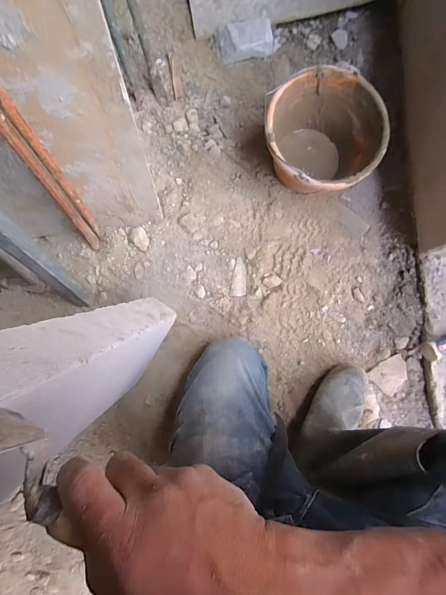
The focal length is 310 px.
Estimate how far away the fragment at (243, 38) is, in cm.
78.8
